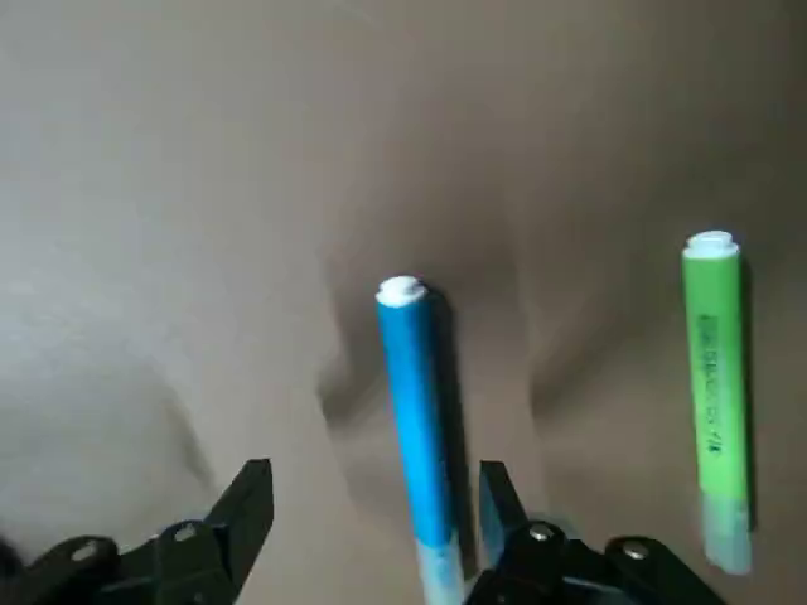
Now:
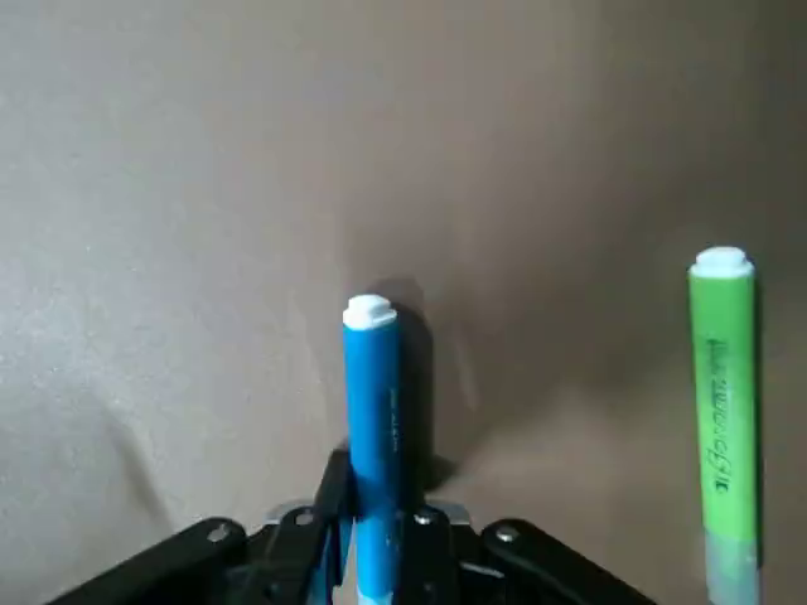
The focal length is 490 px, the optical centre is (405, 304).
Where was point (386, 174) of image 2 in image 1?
[408, 170]
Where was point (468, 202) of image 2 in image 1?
[481, 194]
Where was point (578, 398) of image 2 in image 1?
[582, 370]
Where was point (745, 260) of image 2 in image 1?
[732, 243]
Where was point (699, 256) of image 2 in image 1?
[690, 239]
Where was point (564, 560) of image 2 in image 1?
on the gripper
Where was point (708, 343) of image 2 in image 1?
[699, 318]
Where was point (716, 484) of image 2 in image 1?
[710, 448]
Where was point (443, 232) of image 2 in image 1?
[459, 221]
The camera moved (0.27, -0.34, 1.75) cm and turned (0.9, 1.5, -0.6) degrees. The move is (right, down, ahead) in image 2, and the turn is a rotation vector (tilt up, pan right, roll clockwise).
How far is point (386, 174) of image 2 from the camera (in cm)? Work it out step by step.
In image 1: (408, 170)
Lens distortion: small
Corrected for the turn = (408, 170) rotated by (-0.9, -1.5, 0.6) degrees = (397, 178)
Shift in x = 397 - 386 = 11 px
Pixels from centre = 397 - 405 = -8 px
Depth = (focal length * move right - pixels from centre * move ahead) / shift = (490 * 0.27 - (-8) * 1.75) / 11 = (132.3 - (-14)) / 11 = 146.3 / 11 = 13.3 cm
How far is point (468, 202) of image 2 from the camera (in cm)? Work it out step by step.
In image 1: (481, 194)
Lens distortion: small
Corrected for the turn = (481, 194) rotated by (-0.9, -1.5, 0.6) degrees = (469, 203)
Shift in x = 469 - 468 = 1 px, too small to triangulate
Depth: about 13.3 cm
